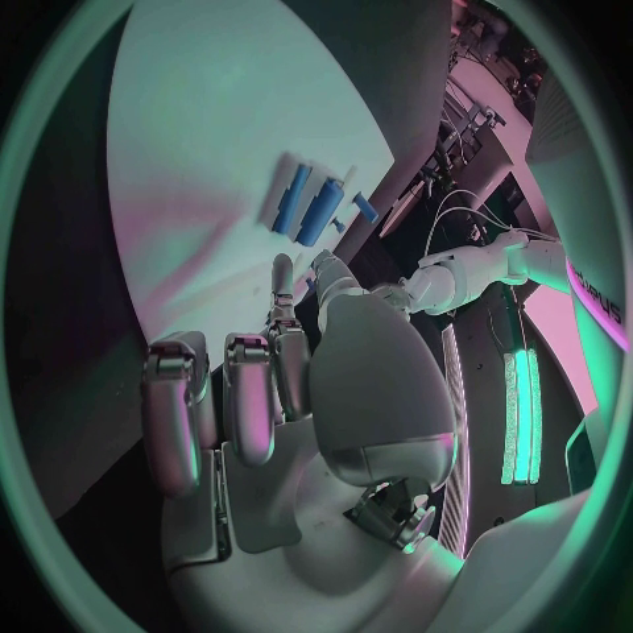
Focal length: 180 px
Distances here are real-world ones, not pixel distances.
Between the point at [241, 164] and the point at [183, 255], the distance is 6 cm.
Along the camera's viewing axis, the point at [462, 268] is 31 cm out.
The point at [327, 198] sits 14 cm from the camera.
